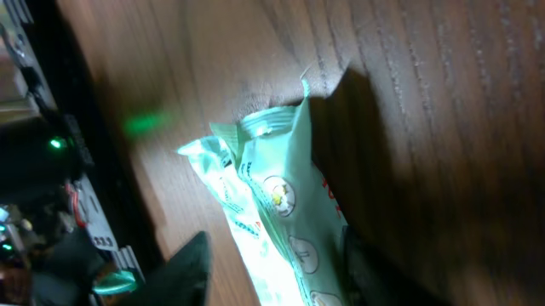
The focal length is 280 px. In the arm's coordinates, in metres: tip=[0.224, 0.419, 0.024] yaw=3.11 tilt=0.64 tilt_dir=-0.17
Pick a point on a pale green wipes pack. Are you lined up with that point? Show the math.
Pale green wipes pack: at (260, 174)
Spot straight below the gripper: (273, 248)
Error right in the image ≈ -0.008 m
Error up in the image ≈ 0.027 m
Image right, in the arm's axes = (cos(yaw), sin(yaw)) = (cos(3.11), sin(3.11)) = (-1.000, 0.032)
Image up, in the arm's axes = (-sin(yaw), cos(yaw)) = (-0.032, -1.000)
Move = error right × image right + error up × image up = -0.008 × (-1.000, 0.032) + 0.027 × (-0.032, -1.000) = (0.007, -0.027) m
Target = tip + move = (0.224, 0.419) + (0.007, -0.027) = (0.231, 0.392) m
Length of the move = √(0.007² + (-0.027)²) = 0.028 m
Lined up (within 0.02 m)? 0.028 ≥ 0.02, so no
